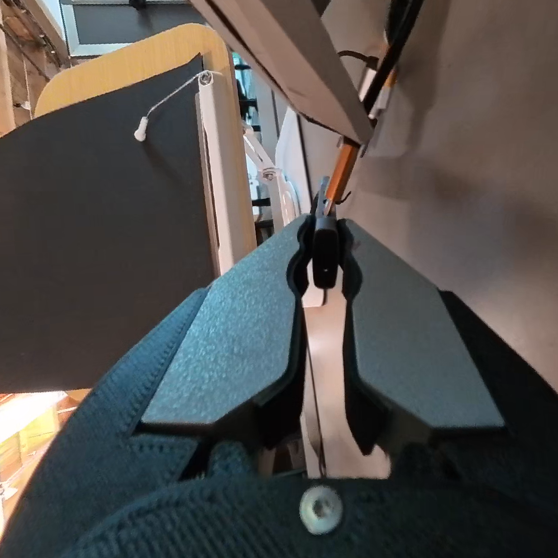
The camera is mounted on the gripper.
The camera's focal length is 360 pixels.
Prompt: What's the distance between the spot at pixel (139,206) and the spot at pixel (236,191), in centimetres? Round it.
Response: 11 cm

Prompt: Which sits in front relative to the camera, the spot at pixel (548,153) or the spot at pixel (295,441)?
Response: the spot at pixel (548,153)

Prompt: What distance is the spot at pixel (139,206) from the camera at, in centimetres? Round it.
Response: 36 cm

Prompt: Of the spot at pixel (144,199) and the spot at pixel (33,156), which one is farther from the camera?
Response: the spot at pixel (33,156)

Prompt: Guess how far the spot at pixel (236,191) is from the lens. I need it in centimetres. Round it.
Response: 31 cm

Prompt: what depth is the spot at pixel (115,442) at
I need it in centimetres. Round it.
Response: 7 cm

